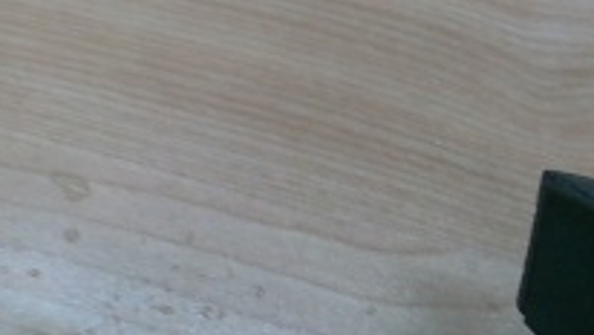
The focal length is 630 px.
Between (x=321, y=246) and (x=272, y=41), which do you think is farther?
(x=272, y=41)

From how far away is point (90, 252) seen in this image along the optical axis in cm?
11.8

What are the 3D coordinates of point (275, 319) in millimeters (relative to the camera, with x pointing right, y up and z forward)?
(-4, -28, 117)

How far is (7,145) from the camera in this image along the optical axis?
5.00 inches

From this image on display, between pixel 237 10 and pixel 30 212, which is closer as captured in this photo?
pixel 30 212

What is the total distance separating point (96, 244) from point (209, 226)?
0.074 ft

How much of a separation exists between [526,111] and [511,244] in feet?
0.10

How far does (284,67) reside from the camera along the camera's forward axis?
5.66 inches

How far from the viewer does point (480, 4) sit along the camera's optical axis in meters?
0.16

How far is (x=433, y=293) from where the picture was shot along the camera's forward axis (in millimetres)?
123

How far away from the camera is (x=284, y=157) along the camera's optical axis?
0.435ft

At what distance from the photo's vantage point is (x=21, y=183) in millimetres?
123

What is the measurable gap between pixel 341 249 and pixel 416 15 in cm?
6.3

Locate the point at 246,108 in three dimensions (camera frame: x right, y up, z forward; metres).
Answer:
(-0.011, 0.013, 0.137)

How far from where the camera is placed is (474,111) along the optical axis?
0.14 m

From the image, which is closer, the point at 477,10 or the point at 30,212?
the point at 30,212

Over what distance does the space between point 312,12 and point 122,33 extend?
1.80 inches

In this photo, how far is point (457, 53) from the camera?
150mm

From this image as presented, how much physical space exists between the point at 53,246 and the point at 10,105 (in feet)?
0.12

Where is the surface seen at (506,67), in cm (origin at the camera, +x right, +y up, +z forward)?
(4.5, 2.2, 15.0)

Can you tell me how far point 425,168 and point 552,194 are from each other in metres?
0.04
